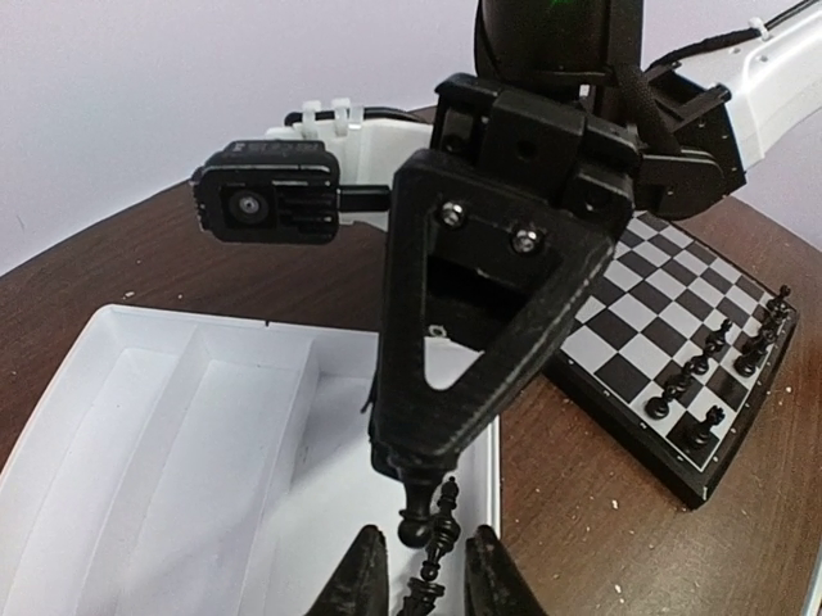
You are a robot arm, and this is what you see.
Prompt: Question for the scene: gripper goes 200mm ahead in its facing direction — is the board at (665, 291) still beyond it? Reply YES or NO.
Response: YES

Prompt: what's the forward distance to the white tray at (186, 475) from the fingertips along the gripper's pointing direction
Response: 91mm

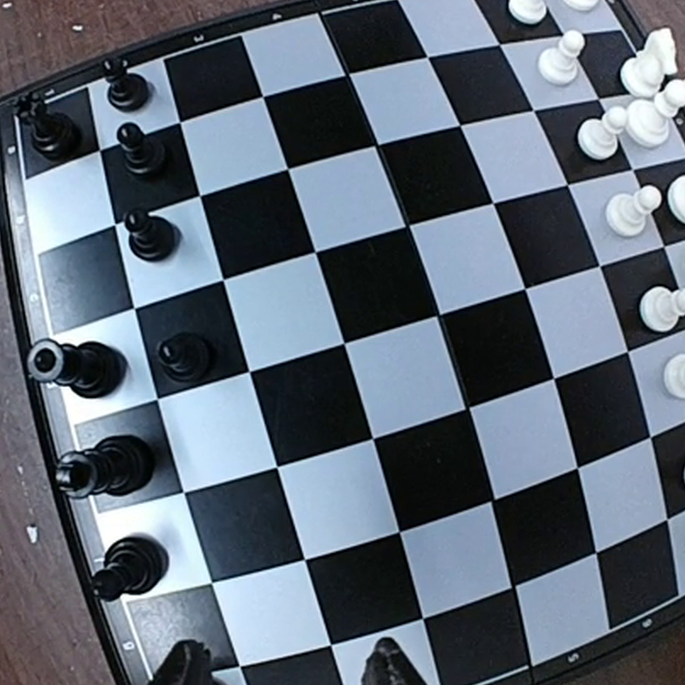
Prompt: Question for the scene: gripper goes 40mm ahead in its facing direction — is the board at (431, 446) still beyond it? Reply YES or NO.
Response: YES

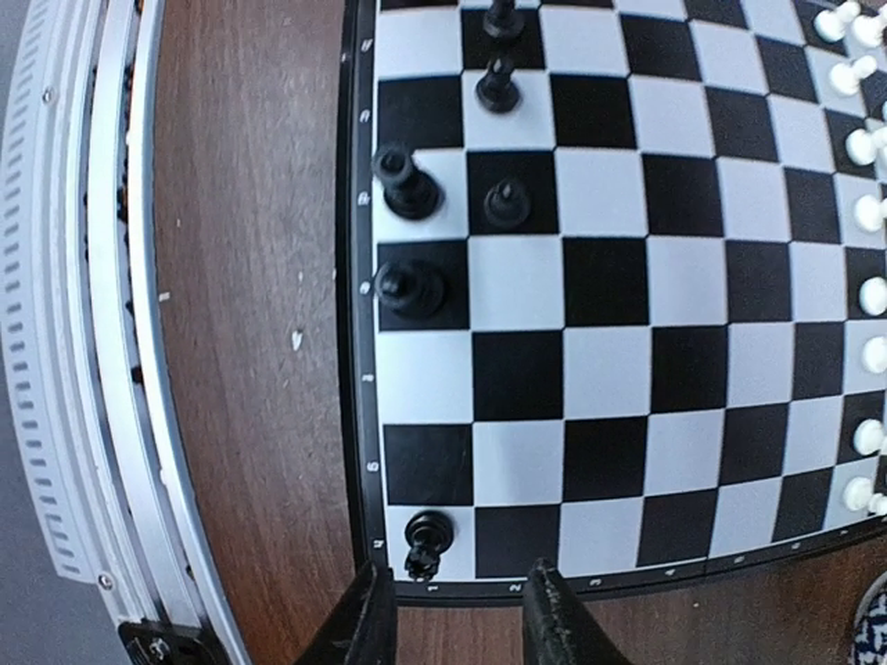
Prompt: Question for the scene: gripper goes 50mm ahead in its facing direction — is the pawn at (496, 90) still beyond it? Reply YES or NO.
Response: YES

